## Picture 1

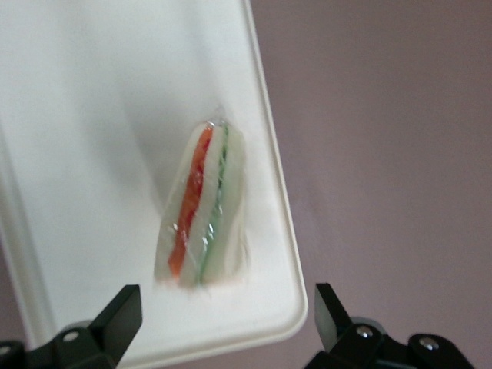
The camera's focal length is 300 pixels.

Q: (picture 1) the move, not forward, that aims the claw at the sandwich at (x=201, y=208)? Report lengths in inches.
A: left: 1.1 inches, up: 0.9 inches
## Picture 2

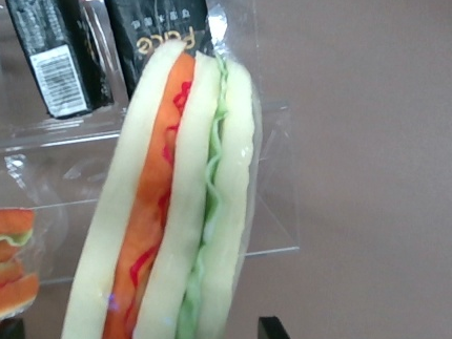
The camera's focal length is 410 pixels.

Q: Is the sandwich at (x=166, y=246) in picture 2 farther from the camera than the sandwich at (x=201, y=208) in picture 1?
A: no
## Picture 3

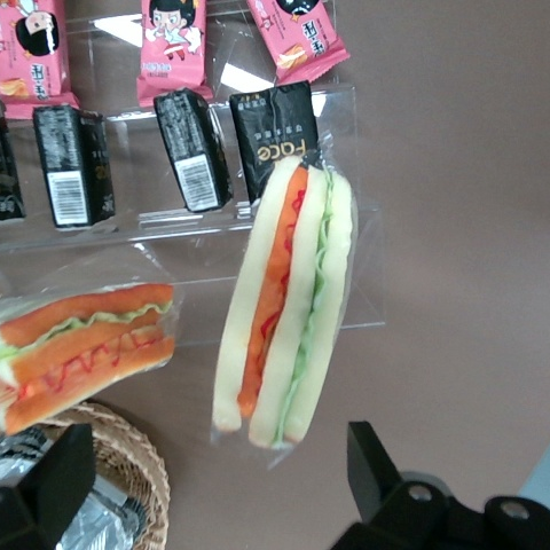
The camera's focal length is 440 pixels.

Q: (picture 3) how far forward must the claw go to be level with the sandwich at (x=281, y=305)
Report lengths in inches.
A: approximately 2.5 inches
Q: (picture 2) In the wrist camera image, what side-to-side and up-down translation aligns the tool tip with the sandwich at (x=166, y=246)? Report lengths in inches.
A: right: 0.3 inches, up: 1.4 inches
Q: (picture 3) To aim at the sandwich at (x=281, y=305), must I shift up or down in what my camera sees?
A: up
